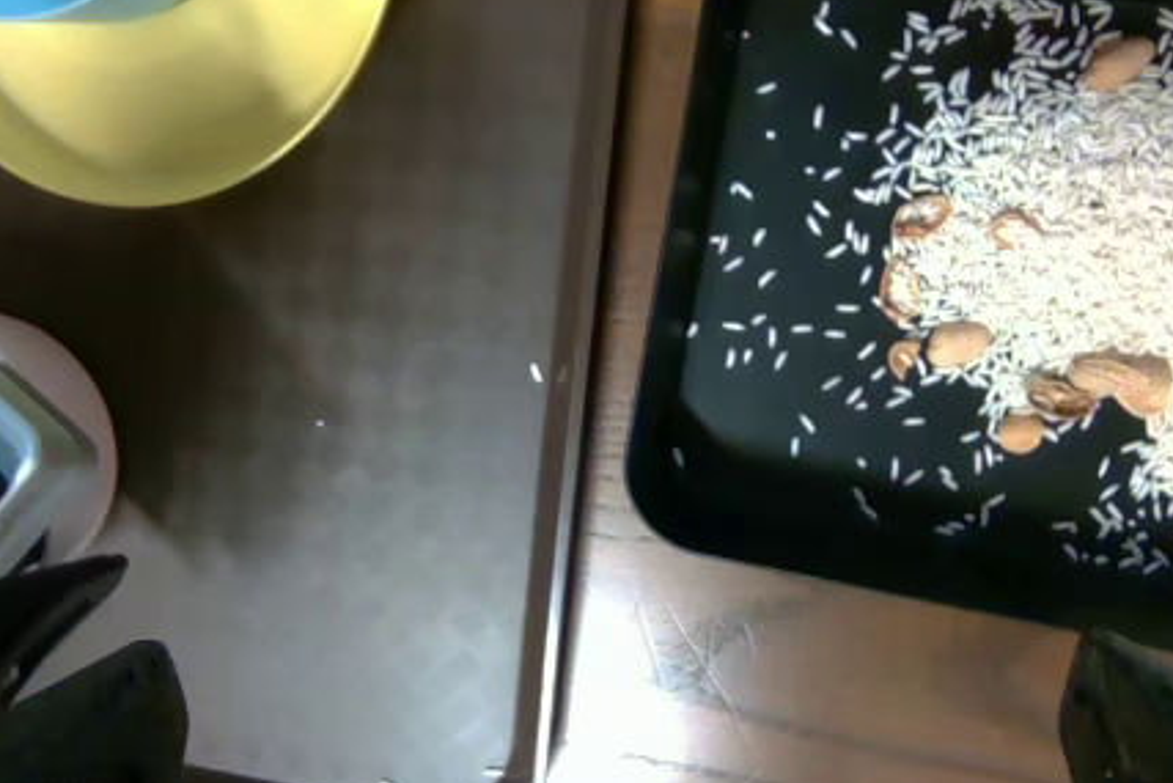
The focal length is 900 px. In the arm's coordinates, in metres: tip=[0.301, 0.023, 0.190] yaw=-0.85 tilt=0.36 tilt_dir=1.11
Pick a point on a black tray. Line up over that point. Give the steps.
Black tray: at (811, 515)
Spot straight below the gripper: (693, 436)
Offset right in the picture ≈ 0.039 m
Offset up in the picture ≈ -0.025 m
Picture right, in the arm's axes = (cos(yaw), sin(yaw)) = (cos(-0.85), sin(-0.85)) = (0.660, -0.751)
Picture up, in the arm's axes = (-sin(yaw), cos(yaw)) = (0.751, 0.660)
Move = offset right × picture right + offset up × picture up = 0.039 × (0.660, -0.751) + (-0.025) × (0.751, 0.660) = (0.007, -0.046) m
Goal = tip + move = (0.301, 0.023) + (0.007, -0.046) = (0.308, -0.023) m
Length of the move = √(0.007² + (-0.046)²) = 0.047 m
Already lined up (within 0.02 m)? 0.047 ≥ 0.02, so no
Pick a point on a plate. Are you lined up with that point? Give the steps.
Plate: at (133, 114)
Spot straight below the gripper: (693, 436)
Offset right in the picture ≈ -0.190 m
Offset up in the picture ≈ 0.106 m
Picture right, in the arm's axes = (cos(yaw), sin(yaw)) = (cos(-0.85), sin(-0.85)) = (0.660, -0.751)
Picture up, in the arm's axes = (-sin(yaw), cos(yaw)) = (0.751, 0.660)
Move = offset right × picture right + offset up × picture up = -0.190 × (0.660, -0.751) + 0.106 × (0.751, 0.660) = (-0.046, 0.213) m
Goal = tip + move = (0.301, 0.023) + (-0.046, 0.213) = (0.255, 0.236) m
Length of the move = √((-0.046)² + 0.213²) = 0.218 m
Lined up (within 0.02 m)? 0.218 ≥ 0.02, so no
